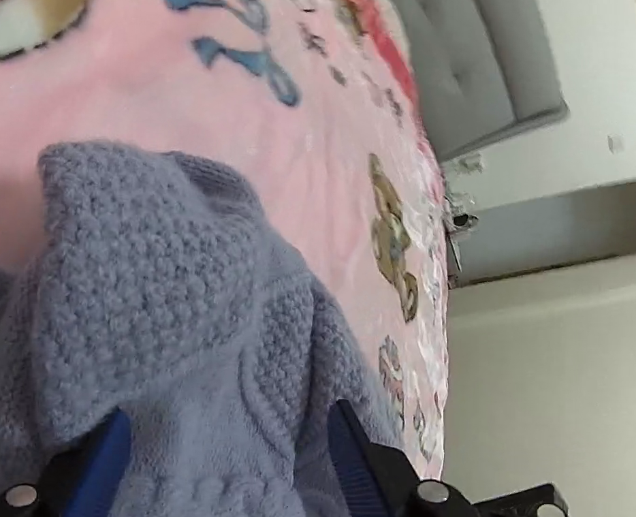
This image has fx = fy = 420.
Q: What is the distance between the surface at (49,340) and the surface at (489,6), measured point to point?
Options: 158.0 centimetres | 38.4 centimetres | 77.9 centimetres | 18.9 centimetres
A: 158.0 centimetres
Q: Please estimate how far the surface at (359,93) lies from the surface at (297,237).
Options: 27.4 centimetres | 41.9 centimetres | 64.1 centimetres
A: 41.9 centimetres
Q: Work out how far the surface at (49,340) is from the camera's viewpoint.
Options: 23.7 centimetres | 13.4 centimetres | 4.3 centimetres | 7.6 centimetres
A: 7.6 centimetres
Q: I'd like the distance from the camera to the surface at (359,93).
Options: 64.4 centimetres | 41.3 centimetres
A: 64.4 centimetres
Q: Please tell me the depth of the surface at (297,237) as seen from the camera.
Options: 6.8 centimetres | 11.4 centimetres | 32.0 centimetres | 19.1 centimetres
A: 32.0 centimetres
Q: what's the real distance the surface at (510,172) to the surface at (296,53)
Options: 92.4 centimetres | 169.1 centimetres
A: 169.1 centimetres
